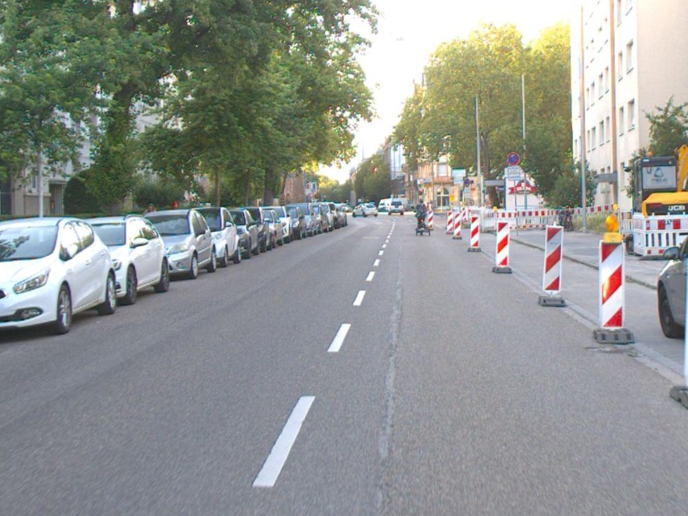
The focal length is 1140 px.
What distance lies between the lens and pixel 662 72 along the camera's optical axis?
52.2m

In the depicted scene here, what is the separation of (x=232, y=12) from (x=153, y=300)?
22.6m

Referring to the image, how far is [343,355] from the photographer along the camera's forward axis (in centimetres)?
1204

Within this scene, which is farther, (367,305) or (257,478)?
(367,305)

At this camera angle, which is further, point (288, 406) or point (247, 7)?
point (247, 7)

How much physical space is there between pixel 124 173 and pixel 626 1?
95.4ft

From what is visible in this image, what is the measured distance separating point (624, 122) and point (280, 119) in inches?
797

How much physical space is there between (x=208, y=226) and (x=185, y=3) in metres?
9.53

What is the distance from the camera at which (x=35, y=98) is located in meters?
32.2

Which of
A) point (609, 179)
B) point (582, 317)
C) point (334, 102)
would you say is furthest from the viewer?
point (334, 102)

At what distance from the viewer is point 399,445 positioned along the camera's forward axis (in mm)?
7550

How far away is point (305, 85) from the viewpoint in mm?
78316

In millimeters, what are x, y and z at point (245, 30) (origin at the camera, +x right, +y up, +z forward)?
(-3197, 7097, 37391)

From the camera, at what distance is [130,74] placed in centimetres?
3488

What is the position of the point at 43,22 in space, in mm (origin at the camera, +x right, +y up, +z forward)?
(-8823, 6639, 34245)

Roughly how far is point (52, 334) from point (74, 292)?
690 mm

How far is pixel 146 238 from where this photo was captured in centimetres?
2023

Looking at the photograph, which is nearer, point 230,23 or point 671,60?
point 230,23

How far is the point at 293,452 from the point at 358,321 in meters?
8.28

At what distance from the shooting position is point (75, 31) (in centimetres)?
3142

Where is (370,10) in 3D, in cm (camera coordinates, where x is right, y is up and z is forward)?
(97, 875, 4212)

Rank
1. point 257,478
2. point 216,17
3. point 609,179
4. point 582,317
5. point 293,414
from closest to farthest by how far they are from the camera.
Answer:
point 257,478 < point 293,414 < point 582,317 < point 216,17 < point 609,179

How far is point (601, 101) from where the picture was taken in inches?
2704
